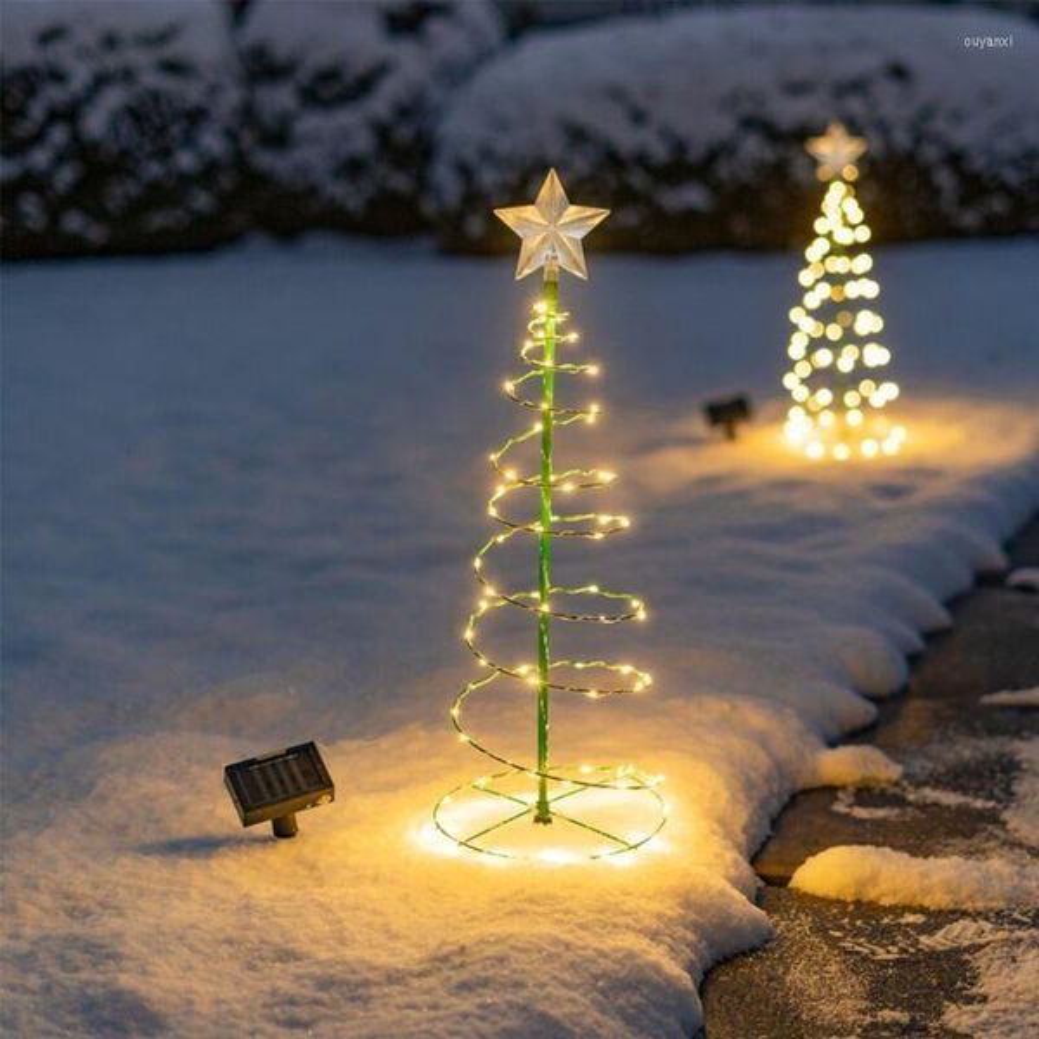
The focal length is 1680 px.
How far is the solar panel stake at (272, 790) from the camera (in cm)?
379.5
